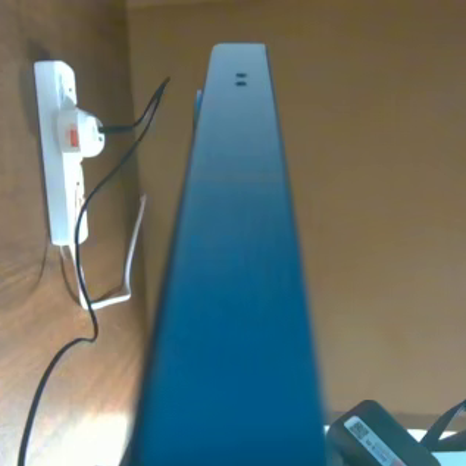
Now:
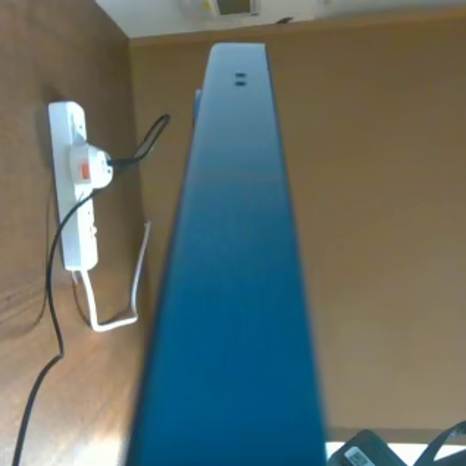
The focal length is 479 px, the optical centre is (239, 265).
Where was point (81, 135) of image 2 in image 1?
[70, 99]
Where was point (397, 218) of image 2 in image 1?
[405, 197]
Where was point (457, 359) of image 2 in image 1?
[461, 345]
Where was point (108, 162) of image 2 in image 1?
[99, 129]
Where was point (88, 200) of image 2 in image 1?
[78, 170]
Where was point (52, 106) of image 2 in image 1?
[38, 65]
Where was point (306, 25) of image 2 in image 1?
out of view
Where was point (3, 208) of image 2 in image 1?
out of view
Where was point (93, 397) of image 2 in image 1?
[82, 378]
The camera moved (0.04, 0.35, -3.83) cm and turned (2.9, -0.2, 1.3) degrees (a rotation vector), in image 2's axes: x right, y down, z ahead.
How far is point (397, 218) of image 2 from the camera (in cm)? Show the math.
Match in image 1: (405, 197)
Lens distortion: small
With the camera's turn undone = (405, 197) rotated by (-2.9, 0.2, -1.3) degrees = (405, 218)
Parallax in x = 405 - 397 = 8 px, too small to triangulate
Depth ≈ 93.7 cm
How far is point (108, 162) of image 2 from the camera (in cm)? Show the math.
Match in image 1: (99, 129)
Lens distortion: small
With the camera's turn undone = (99, 129) rotated by (-2.9, 0.2, -1.3) degrees = (100, 158)
Parallax in x = 100 - 108 = -8 px, too small to triangulate
Depth ≈ 59.7 cm
